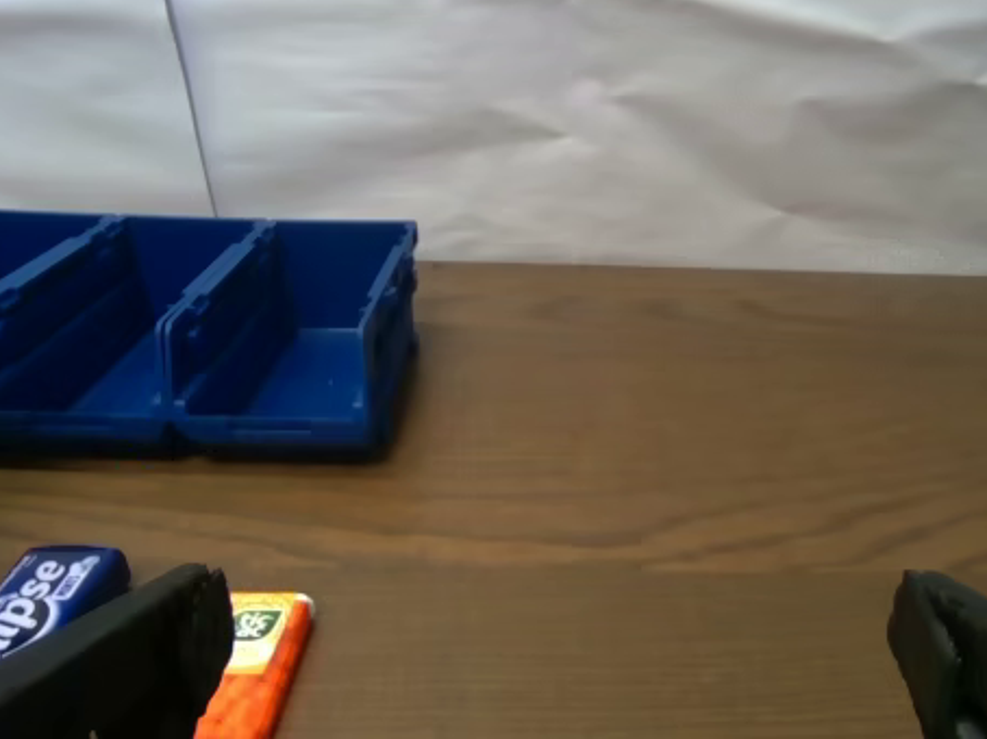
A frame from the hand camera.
What is the separation between the fingertips and the orange box located at (266, 642)?
1: 5.0 centimetres
2: 21.1 centimetres
3: 13.0 centimetres
4: 8.0 centimetres
2: 21.1 centimetres
Distance the end effector must still advance to draw even with the blue pack located at (25, 605)?
1: 10.9 centimetres
2: 5.1 centimetres
3: 49.3 centimetres
4: 23.2 centimetres
1: 10.9 centimetres
Determine the lateral and vertical displacement of the end effector required to align it with the blue pack located at (25, 605) in the end effector's frame.
1: right: 20.3 centimetres; down: 13.1 centimetres
2: left: 20.3 centimetres; up: 13.1 centimetres
3: right: 20.3 centimetres; up: 13.1 centimetres
4: left: 20.3 centimetres; down: 13.1 centimetres
4: left: 20.3 centimetres; down: 13.1 centimetres
State whether the tray located at (161, 359) appears left or right of the gripper.
1: right
2: left
2: left
Is the gripper going to be short of the tray located at (161, 359) even after moving 9.8 centimetres in the direction it points?
1: Yes
2: No
1: Yes
